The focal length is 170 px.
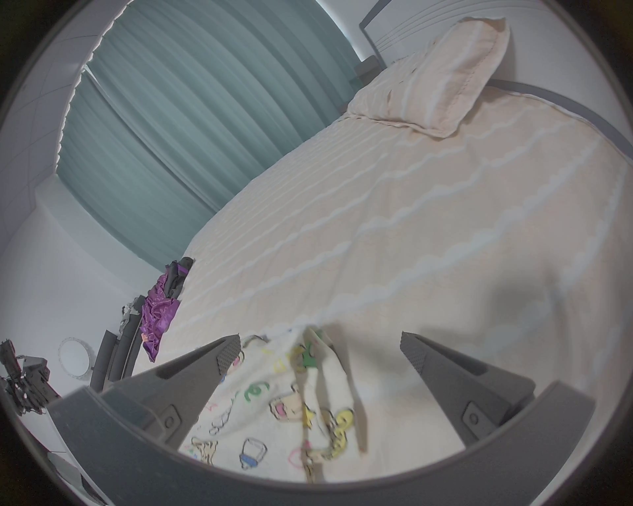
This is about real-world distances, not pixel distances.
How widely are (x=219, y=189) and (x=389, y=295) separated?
1.66 m

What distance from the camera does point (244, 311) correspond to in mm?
242

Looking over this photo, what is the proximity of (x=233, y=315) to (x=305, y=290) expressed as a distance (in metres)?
0.15

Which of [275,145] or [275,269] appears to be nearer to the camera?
[275,269]

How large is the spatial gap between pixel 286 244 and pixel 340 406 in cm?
23.4

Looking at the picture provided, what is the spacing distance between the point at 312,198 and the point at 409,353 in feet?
1.01

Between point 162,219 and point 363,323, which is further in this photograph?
point 162,219

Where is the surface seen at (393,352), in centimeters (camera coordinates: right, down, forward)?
(5.6, 7.2, 10.7)

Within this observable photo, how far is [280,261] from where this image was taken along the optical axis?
0.26 metres

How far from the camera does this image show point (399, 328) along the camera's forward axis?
0.12 meters

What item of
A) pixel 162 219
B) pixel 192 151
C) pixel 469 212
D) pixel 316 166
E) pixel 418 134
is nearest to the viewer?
pixel 469 212

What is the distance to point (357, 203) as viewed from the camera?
0.24m

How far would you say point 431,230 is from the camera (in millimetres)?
145

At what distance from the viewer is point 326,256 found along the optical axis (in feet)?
0.69

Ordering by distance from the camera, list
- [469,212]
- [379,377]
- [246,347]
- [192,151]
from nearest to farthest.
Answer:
[379,377] < [469,212] < [246,347] < [192,151]

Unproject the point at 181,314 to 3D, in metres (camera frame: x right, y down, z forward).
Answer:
(-0.411, 0.186, 0.422)

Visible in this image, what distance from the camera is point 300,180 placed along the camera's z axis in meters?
0.46

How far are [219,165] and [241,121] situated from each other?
0.41m

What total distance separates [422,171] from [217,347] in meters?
0.28

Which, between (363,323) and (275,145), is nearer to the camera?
(363,323)

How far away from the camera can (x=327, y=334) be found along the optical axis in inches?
5.75

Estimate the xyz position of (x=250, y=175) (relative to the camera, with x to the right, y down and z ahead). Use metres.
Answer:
(-0.561, -0.664, 1.321)

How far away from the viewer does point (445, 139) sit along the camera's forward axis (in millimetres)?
207
